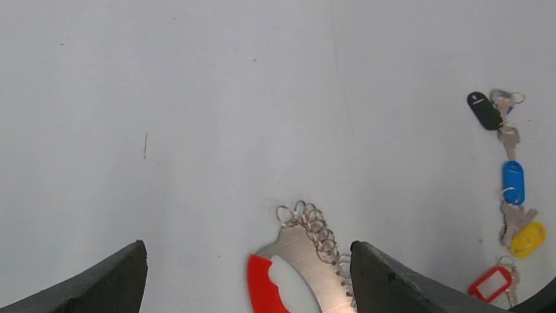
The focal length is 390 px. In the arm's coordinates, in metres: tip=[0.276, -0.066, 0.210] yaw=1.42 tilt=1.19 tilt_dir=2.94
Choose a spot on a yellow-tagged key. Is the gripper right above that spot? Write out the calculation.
Yellow-tagged key: at (531, 238)
Going straight down, the gripper lands at: (221, 296)
Error right in the image ≈ 0.301 m
Error up in the image ≈ 0.057 m
Image right, in the arm's axes = (cos(yaw), sin(yaw)) = (cos(1.42), sin(1.42)) = (0.150, 0.989)
Image up, in the arm's axes = (-sin(yaw), cos(yaw)) = (-0.989, 0.150)
Move = error right × image right + error up × image up = 0.301 × (0.150, 0.989) + 0.057 × (-0.989, 0.150) = (-0.011, 0.306) m
New position = tip + move = (0.276, -0.066) + (-0.011, 0.306) = (0.265, 0.240) m
Distance to move = √((-0.011)² + 0.306²) = 0.306 m
Lined up (within 0.02 m)? 0.306 ≥ 0.02, so no
